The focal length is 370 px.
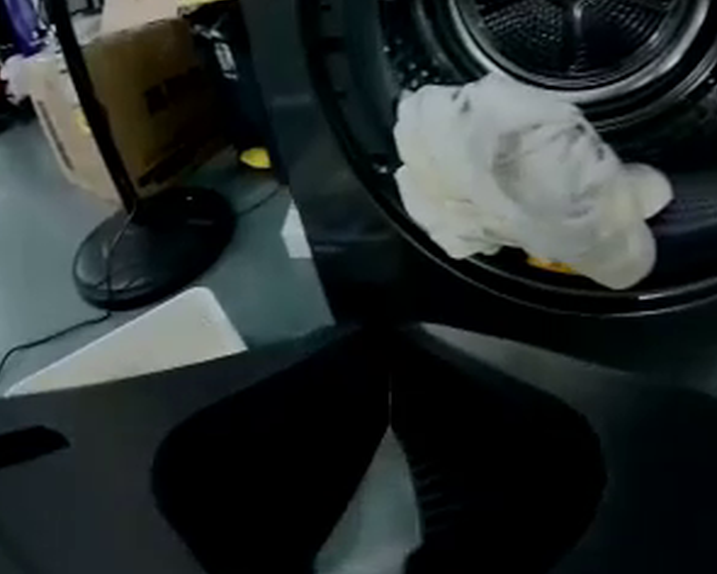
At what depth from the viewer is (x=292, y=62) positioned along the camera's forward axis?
0.26 m

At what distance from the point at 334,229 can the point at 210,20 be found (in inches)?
26.78

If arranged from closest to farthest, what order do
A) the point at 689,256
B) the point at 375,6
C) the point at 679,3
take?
the point at 375,6
the point at 689,256
the point at 679,3

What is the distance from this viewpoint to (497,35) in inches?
20.86

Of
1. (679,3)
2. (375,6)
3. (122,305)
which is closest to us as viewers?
(375,6)

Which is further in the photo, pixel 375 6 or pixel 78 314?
pixel 78 314

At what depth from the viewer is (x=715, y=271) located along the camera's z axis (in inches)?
9.22

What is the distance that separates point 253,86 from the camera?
2.558 ft

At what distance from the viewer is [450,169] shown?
9.18 inches

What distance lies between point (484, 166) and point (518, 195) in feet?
0.10

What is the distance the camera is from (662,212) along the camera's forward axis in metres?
0.25

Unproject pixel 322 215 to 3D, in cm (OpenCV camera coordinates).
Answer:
(-3.9, -7.4, 38.4)

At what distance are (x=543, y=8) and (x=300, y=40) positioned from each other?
0.51 metres

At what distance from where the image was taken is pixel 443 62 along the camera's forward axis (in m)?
0.57

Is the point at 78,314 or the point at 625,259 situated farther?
the point at 78,314

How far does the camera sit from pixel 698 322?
0.860 ft

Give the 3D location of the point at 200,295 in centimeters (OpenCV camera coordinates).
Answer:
(-23.9, 2.2, 56.4)

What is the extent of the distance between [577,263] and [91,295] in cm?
88.6

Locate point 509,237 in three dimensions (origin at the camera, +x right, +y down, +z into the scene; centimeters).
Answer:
(10.3, -3.0, 24.1)

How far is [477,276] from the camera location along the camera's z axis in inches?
13.41

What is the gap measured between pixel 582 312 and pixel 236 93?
92.2cm

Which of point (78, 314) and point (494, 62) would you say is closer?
point (494, 62)

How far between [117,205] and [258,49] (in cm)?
100.2
